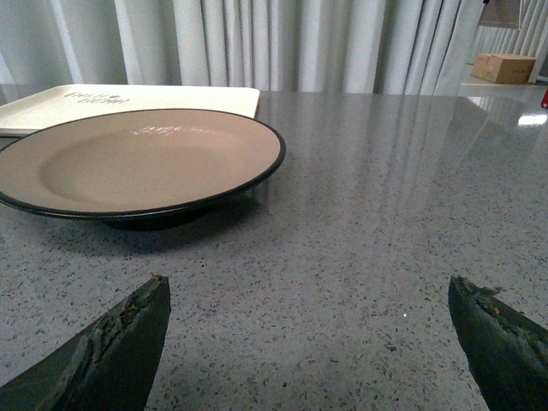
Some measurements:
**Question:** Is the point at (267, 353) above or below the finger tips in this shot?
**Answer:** below

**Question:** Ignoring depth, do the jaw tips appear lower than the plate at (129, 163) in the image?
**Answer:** yes

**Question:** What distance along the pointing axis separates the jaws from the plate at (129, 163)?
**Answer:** approx. 20.9 cm

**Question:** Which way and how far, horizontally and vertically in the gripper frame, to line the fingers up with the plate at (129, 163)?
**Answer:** left: 13.9 cm, down: 4.8 cm

